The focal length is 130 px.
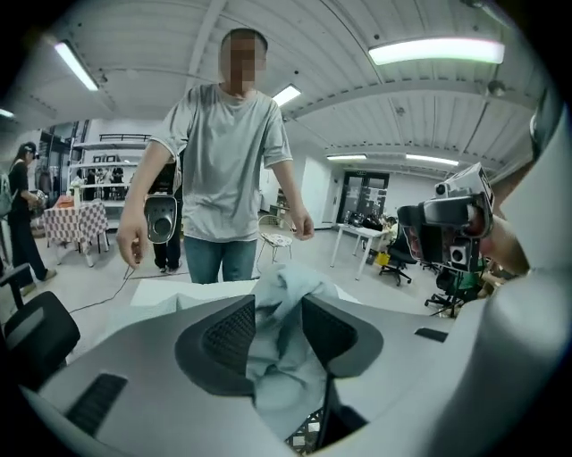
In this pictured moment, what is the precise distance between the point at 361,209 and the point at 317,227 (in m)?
2.047

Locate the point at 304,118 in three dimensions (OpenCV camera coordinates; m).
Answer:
(0.428, -2.239, 2.257)

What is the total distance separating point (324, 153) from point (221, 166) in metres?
4.640

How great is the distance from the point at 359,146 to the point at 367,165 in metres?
1.414

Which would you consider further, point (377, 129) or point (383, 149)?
point (383, 149)

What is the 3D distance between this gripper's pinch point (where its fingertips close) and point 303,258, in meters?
2.424

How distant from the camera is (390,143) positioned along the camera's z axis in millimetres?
2510

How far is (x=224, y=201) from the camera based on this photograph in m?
0.547

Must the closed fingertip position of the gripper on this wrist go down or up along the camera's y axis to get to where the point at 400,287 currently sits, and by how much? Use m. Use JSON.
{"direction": "down", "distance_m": 0.950}

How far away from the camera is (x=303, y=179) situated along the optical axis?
12.869 ft

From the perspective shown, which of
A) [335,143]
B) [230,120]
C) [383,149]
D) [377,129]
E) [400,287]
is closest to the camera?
[230,120]

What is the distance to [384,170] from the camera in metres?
3.857

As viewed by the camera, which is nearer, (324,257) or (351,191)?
(324,257)

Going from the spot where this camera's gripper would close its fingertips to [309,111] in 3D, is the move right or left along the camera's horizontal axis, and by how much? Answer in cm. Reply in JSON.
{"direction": "right", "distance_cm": 48.4}

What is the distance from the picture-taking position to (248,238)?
2.095 ft

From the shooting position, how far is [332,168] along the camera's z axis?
467.9 cm

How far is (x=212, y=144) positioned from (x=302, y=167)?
3880 millimetres

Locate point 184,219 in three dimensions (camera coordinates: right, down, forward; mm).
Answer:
(-454, -44, 541)

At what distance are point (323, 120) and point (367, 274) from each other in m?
3.261

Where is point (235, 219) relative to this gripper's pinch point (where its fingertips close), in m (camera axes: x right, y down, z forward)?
(-0.223, -0.097, 0.479)

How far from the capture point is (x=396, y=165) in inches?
139.22

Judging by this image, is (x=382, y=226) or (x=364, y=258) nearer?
(x=364, y=258)

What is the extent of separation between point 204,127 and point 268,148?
0.283m

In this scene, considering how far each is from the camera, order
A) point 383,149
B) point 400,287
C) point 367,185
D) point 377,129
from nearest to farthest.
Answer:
1. point 400,287
2. point 377,129
3. point 383,149
4. point 367,185

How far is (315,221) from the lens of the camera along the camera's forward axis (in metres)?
4.821

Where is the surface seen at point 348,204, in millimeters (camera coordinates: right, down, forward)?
(2824, -1040, 5482)

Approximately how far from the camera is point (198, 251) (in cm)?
56.4
